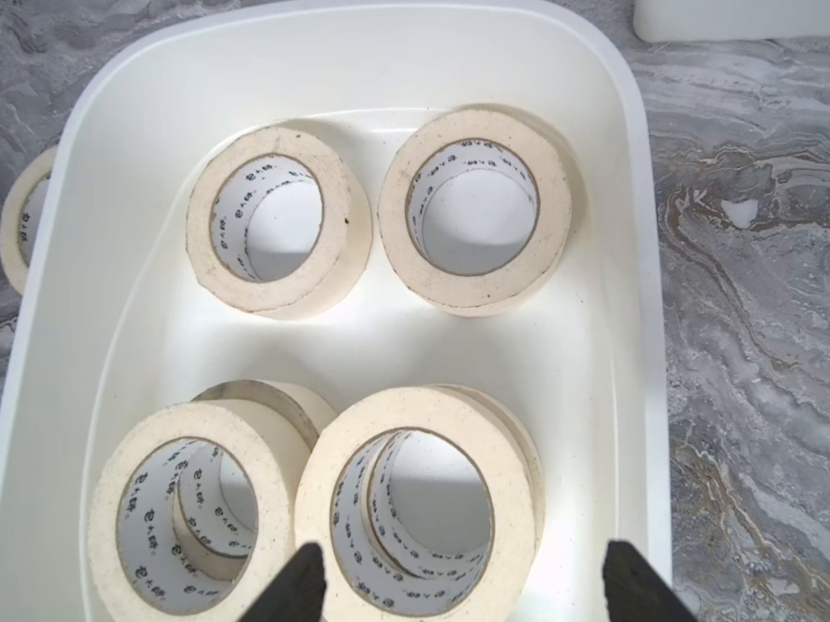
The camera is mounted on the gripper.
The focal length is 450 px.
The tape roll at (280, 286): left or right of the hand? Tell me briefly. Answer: The tape roll at (280, 286) is positioned to the gripper's left.
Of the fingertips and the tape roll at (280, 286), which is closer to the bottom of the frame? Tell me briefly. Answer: The fingertips are nearer the bottom of the frame than the tape roll at (280, 286).
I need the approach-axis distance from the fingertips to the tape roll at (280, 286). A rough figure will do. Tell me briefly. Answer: The approach-axis offset between the TCP and the tape roll at (280, 286) is 20 cm.
